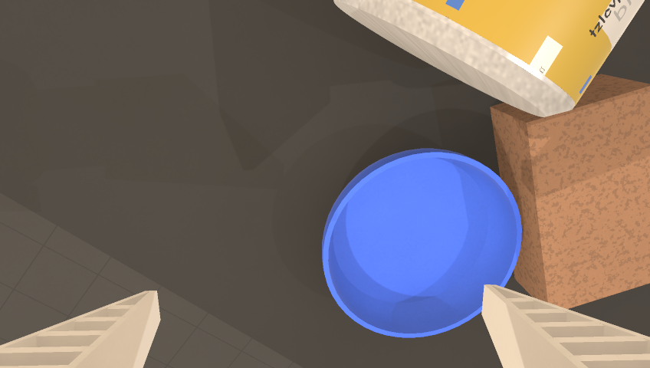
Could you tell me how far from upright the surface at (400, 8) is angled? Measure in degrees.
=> 33°.
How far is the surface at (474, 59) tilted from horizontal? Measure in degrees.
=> 46°.
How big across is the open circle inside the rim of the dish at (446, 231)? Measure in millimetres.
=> 62 millimeters.
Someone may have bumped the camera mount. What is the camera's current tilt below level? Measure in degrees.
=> 69°.
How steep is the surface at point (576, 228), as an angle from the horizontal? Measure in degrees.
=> 0°.
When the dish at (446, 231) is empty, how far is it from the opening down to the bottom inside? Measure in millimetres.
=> 13 millimeters.
